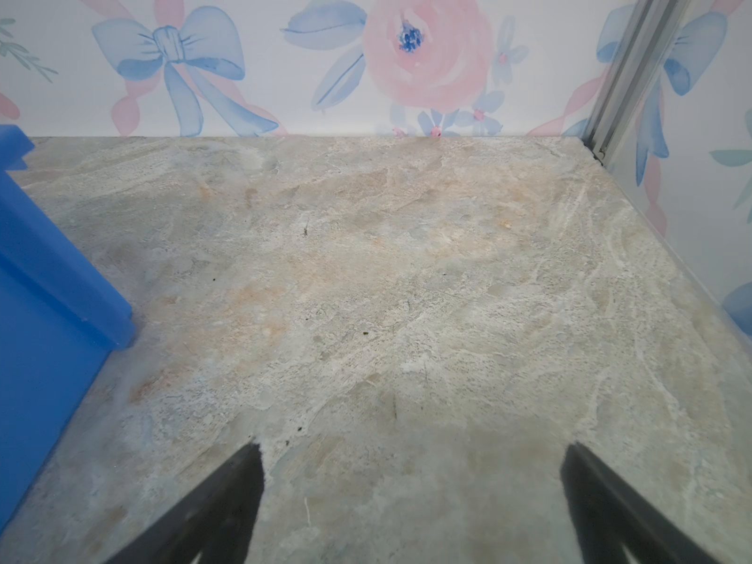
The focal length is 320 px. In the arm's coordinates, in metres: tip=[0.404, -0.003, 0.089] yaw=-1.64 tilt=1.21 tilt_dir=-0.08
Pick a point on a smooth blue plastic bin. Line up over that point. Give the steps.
Smooth blue plastic bin: at (57, 314)
Where the gripper would land: (406, 511)
Error right in the image ~ -0.179 m
Error up in the image ~ 0.072 m
Image right, in the arm's axes = (cos(yaw), sin(yaw)) = (cos(-1.64), sin(-1.64)) = (-0.069, -0.998)
Image up, in the arm's axes = (-sin(yaw), cos(yaw)) = (0.998, -0.069)
Move = error right * image right + error up * image up = -0.179 * (-0.069, -0.998) + 0.072 * (0.998, -0.069) = (0.084, 0.174) m
Target = tip + move = (0.404, -0.003) + (0.084, 0.174) = (0.488, 0.171) m
Length of the move = sqrt(0.084**2 + 0.174**2) = 0.193 m
Lined up already (within 0.02 m)? 0.193 >= 0.02, so no
